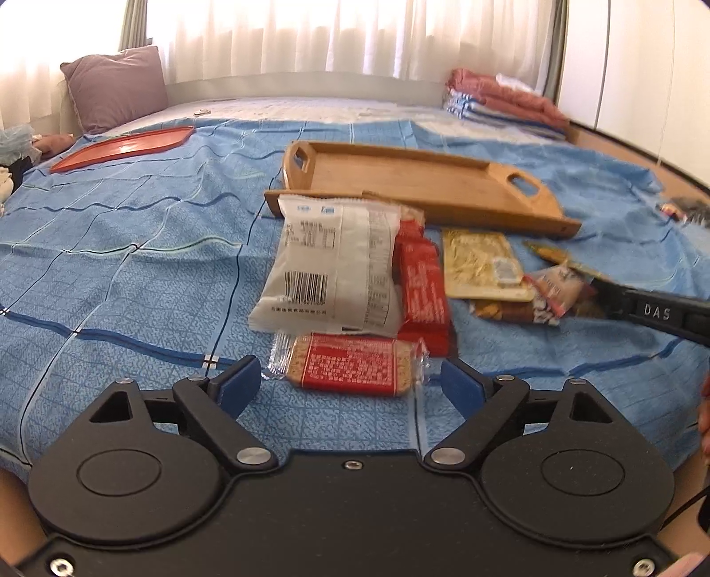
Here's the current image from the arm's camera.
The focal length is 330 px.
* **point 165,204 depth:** 31.1 cm
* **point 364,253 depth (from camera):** 20.3 cm
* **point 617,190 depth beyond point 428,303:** 43.2 cm
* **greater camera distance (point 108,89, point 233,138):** Point 108,89
